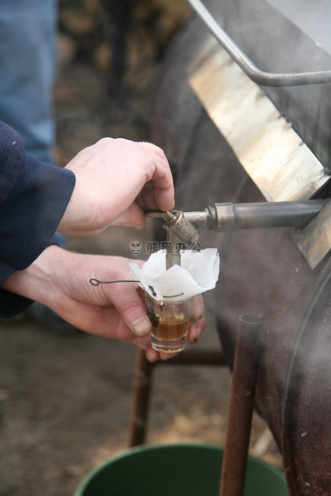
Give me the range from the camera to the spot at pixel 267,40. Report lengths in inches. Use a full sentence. In this image, the depth of the spot at pixel 267,40 is roughly 32.9 inches.
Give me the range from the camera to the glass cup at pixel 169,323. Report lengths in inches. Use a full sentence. In this image, the depth of the glass cup at pixel 169,323 is roughly 29.6 inches.
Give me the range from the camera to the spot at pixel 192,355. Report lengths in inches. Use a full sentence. In this image, the depth of the spot at pixel 192,355 is roughly 41.3 inches.
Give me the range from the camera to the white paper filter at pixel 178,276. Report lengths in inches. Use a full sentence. In this image, the depth of the white paper filter at pixel 178,276 is roughly 27.4 inches.
